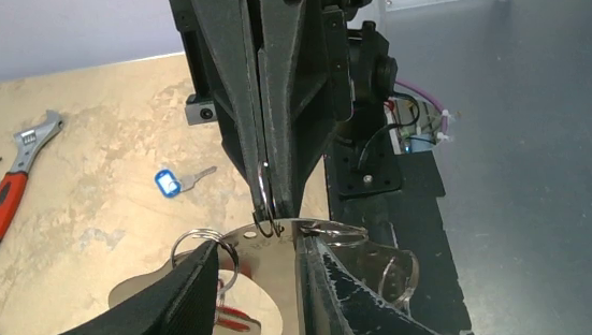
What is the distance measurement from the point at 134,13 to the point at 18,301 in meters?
0.478

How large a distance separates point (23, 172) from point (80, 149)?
77mm

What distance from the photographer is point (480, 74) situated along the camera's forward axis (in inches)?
24.00

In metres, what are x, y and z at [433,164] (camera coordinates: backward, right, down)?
(-0.522, 0.154, -0.003)

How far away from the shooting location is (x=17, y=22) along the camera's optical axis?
0.757 m

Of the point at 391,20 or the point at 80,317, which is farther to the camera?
the point at 391,20

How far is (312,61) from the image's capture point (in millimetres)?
187

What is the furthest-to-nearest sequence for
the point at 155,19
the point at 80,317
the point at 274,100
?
the point at 155,19 > the point at 80,317 > the point at 274,100

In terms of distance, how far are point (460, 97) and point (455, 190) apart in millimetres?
150

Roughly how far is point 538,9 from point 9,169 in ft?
2.598

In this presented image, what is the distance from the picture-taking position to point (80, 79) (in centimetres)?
75.0

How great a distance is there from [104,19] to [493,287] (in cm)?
69.7

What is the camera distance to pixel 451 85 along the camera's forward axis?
0.604 metres

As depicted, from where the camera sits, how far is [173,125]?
0.641 metres

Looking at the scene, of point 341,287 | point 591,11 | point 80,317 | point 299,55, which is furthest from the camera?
point 591,11

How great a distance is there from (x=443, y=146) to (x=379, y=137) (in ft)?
0.239

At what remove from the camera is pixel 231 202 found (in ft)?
1.758

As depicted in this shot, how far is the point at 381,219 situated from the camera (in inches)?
19.15

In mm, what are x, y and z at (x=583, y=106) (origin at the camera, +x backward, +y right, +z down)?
(-546, 337, -71)

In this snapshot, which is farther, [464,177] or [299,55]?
[464,177]

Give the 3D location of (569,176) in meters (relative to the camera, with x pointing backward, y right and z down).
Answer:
(-0.486, 0.286, 0.010)

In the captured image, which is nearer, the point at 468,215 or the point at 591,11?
the point at 468,215

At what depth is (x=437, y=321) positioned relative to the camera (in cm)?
40.9
